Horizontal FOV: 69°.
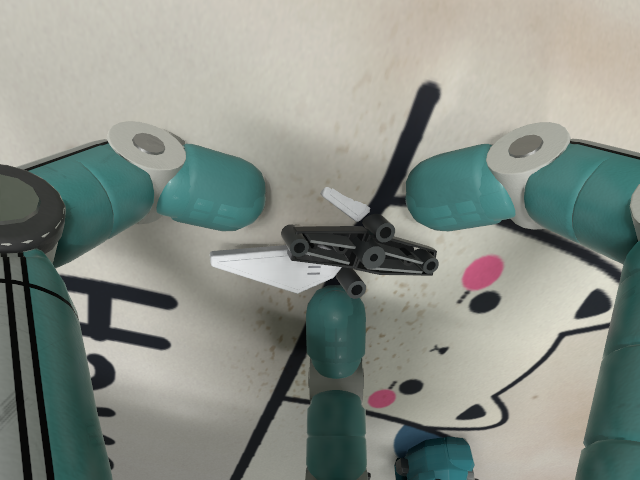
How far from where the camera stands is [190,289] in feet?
0.477

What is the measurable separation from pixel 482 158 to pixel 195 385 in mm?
136

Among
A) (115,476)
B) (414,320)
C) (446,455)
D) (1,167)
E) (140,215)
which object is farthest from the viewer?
(115,476)

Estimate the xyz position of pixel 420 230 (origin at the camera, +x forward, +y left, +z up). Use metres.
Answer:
(0.129, -0.028, 0.003)

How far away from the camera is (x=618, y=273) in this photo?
13.5cm

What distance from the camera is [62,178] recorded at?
3.12 inches

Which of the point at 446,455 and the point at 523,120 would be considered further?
the point at 446,455

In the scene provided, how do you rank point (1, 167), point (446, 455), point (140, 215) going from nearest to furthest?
point (1, 167), point (140, 215), point (446, 455)

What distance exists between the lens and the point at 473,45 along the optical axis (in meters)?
0.103

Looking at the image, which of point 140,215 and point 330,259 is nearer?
point 140,215

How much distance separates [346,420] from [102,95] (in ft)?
0.347

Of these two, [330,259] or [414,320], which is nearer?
[330,259]

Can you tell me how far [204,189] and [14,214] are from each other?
0.040 meters

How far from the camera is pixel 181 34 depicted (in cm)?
9.6

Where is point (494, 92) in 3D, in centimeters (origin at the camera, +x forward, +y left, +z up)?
(10.6, -4.0, 3.3)

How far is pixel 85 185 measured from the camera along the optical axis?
0.267 feet

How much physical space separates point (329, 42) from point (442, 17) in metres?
0.026

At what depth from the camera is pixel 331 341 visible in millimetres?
135

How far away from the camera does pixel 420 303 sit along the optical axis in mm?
146

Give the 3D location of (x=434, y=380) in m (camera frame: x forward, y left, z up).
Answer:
(0.175, -0.043, -0.053)

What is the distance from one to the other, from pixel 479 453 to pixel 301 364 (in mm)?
102

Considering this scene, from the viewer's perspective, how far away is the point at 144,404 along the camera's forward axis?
18.8 cm

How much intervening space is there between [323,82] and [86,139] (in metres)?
0.058
